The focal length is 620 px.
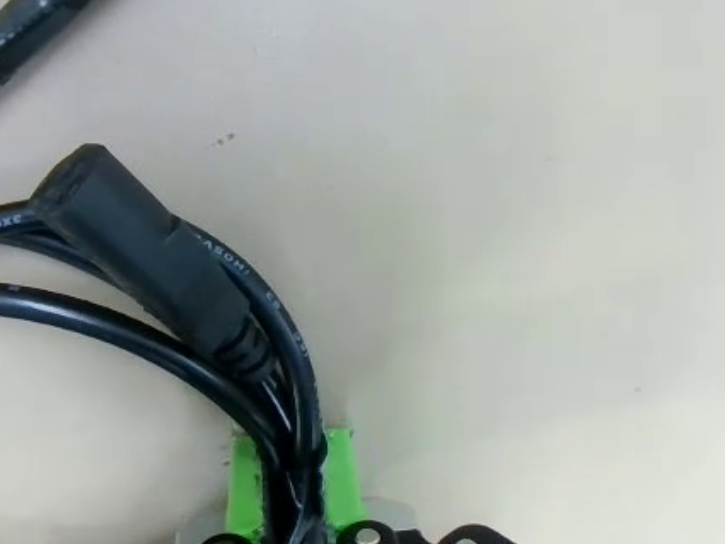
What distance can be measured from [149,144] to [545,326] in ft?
0.355

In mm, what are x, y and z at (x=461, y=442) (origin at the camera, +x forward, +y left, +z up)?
(167, -28, -47)

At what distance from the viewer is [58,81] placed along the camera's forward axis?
118 mm

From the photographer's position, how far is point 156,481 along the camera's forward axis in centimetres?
15.4

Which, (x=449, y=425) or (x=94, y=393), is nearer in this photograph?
(x=94, y=393)

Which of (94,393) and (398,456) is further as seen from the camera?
(398,456)

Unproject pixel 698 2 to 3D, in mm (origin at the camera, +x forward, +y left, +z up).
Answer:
(138, -90, 73)

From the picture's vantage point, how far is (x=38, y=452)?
5.69 inches

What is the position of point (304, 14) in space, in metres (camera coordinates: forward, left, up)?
(0.124, 0.011, 0.055)

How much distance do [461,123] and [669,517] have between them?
0.540ft

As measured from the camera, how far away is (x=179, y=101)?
0.125m

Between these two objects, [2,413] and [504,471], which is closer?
[2,413]

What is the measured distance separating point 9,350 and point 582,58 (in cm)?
15.7

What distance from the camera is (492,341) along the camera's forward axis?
6.22 inches

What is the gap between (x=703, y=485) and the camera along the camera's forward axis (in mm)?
196

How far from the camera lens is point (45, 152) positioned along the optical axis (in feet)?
0.401

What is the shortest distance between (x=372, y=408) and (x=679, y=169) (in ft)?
0.345

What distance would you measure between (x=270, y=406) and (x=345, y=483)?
23 mm

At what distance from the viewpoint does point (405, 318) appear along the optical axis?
0.495 ft

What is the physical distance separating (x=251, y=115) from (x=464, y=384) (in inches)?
3.43

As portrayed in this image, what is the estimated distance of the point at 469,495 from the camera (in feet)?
0.571
